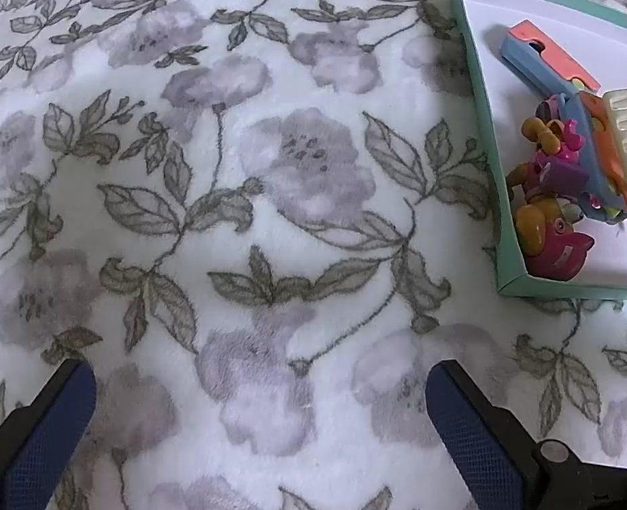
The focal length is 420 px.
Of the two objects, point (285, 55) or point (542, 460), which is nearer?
point (542, 460)

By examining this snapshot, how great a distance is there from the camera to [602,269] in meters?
0.198

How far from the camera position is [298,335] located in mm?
192

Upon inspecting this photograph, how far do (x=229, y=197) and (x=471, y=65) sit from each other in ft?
0.541

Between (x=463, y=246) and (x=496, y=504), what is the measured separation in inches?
5.91

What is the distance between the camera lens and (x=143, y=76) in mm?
245

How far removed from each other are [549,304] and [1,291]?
1.012 ft

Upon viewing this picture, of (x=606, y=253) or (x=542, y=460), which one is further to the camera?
(x=606, y=253)

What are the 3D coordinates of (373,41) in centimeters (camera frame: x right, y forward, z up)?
(4.3, 25.2, 14.2)

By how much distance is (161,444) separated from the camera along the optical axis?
17.3 centimetres

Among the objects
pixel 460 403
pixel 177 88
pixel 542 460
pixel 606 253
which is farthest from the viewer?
pixel 177 88

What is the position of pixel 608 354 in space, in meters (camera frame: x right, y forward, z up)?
(0.166, 0.185, -0.055)

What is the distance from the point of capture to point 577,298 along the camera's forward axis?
195mm

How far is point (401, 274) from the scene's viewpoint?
0.201 meters

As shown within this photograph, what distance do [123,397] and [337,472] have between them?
0.108 m

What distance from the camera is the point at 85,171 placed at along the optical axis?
22.1 centimetres

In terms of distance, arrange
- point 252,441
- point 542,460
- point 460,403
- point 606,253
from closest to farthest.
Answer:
1. point 542,460
2. point 460,403
3. point 252,441
4. point 606,253

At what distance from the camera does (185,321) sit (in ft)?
0.633

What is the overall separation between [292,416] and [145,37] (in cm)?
26.6

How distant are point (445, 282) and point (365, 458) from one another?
3.61 inches

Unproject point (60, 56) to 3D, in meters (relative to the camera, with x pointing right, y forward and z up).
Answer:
(-0.196, 0.258, 0.159)

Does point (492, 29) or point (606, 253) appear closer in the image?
point (606, 253)

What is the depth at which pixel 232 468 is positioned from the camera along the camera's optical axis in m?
0.170
